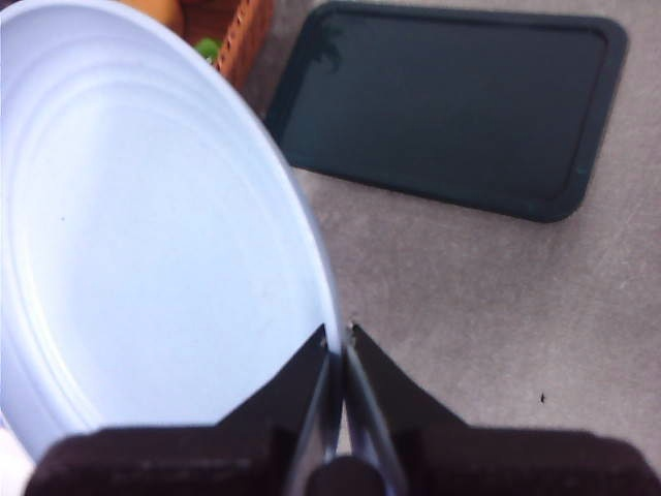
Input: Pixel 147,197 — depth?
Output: 6.4 inches
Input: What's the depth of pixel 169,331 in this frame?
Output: 6.8 inches
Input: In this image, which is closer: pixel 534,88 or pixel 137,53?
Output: Pixel 137,53
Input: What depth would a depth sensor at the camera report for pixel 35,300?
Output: 7.7 inches
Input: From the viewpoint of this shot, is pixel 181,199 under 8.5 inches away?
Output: Yes
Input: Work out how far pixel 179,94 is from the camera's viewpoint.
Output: 5.6 inches
